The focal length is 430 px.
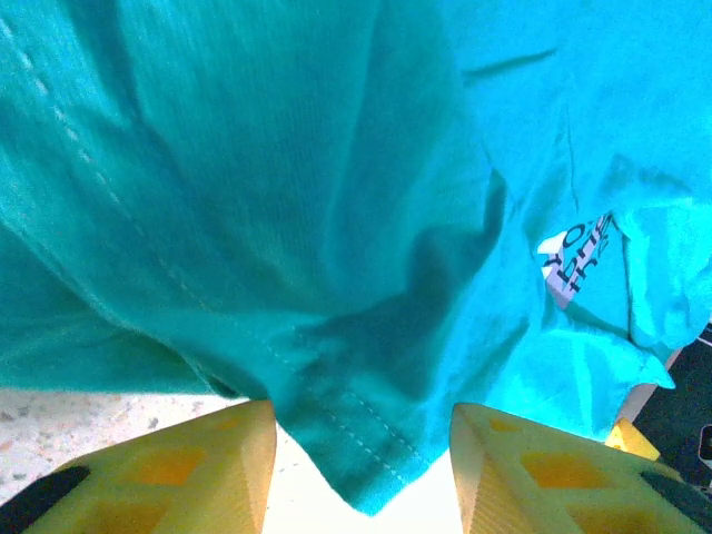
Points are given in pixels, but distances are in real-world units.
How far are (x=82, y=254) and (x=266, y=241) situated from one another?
0.036m

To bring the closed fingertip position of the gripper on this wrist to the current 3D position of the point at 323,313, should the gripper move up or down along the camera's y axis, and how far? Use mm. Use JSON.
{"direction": "up", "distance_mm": 22}

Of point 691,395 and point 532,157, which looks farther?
point 691,395

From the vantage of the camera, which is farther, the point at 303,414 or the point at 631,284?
the point at 631,284

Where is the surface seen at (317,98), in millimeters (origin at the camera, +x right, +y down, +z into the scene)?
(-8, -36, 92)

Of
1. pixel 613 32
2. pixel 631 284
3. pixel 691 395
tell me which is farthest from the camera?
pixel 691 395

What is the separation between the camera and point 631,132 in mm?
180

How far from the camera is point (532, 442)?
2.83 inches

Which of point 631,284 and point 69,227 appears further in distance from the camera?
point 631,284

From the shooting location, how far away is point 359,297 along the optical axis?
0.120 metres

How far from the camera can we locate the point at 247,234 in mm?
95

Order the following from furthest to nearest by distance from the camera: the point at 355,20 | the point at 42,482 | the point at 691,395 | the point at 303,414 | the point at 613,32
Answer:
the point at 691,395 > the point at 613,32 > the point at 303,414 > the point at 355,20 > the point at 42,482

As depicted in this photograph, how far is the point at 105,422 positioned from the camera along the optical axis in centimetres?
9.4

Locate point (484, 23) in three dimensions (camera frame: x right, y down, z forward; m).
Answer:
(0.033, -0.061, 0.109)

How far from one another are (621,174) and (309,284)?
6.27 inches

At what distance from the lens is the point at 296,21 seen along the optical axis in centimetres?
8.1

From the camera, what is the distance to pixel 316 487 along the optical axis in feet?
0.525

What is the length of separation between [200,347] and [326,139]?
5.4 cm

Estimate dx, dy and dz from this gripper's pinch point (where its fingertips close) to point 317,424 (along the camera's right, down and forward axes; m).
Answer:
(-0.012, 0.009, 0.024)

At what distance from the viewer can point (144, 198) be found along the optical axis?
0.082m

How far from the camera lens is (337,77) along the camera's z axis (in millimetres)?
93

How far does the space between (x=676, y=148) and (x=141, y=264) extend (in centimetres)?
23.4

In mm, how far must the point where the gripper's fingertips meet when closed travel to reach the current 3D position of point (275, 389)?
27

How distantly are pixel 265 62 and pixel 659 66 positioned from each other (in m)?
0.165

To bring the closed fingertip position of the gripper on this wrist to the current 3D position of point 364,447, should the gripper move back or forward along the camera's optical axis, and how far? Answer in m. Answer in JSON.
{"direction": "forward", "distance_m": 0.031}

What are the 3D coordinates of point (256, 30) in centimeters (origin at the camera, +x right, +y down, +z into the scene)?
(-1.8, -4.3, 7.9)
